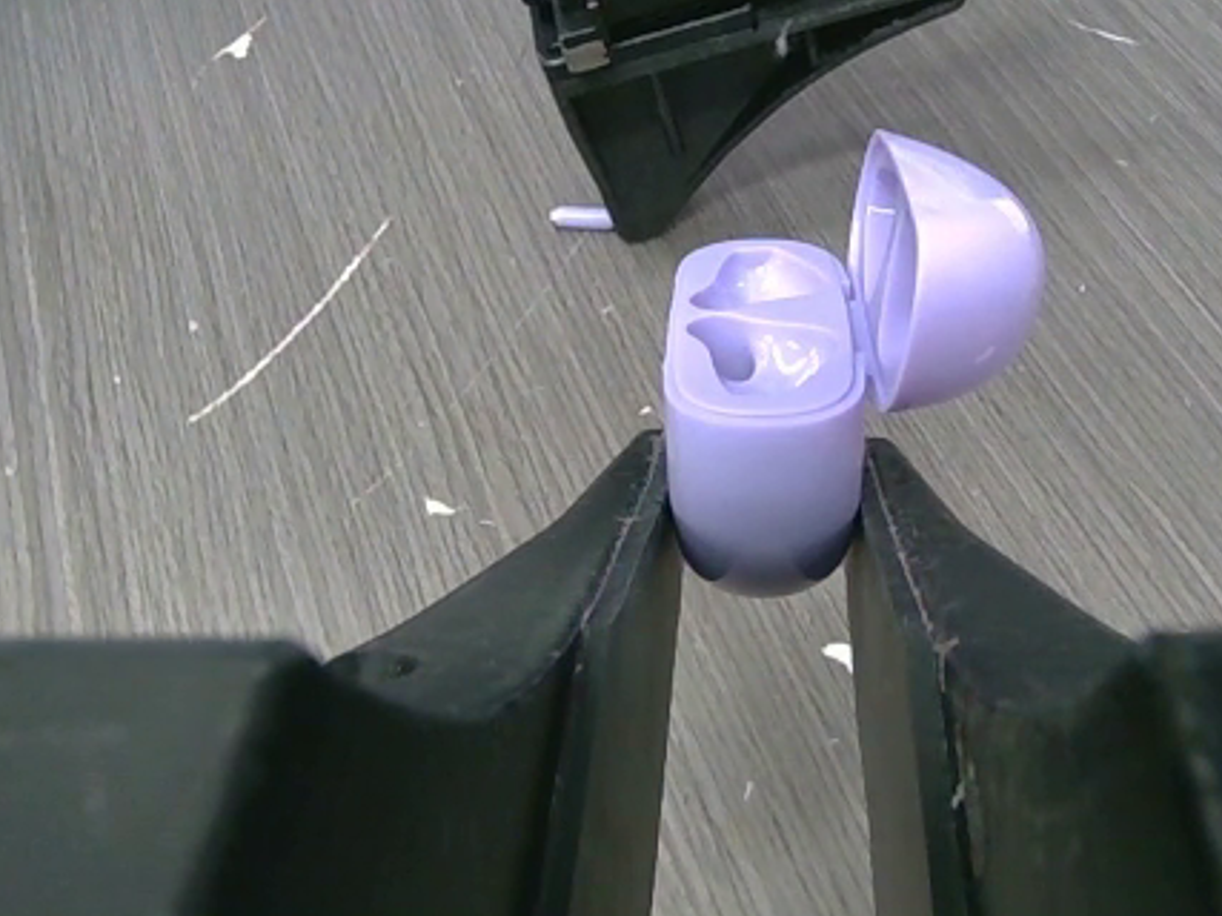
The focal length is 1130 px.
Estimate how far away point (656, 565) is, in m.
0.115
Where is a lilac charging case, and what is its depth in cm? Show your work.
Position in the image: (785, 339)
Edges: (673, 515), (970, 166)
Span in the image = √((970 − 673)² + (515 − 166)²) = 458 px
Physical span ≈ 4.7 cm
Distance = focal length × physical span ÷ span in the image = 1130 × 4.7 ÷ 458 = 11.6 cm
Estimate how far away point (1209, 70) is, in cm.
38.2
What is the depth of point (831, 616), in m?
0.267
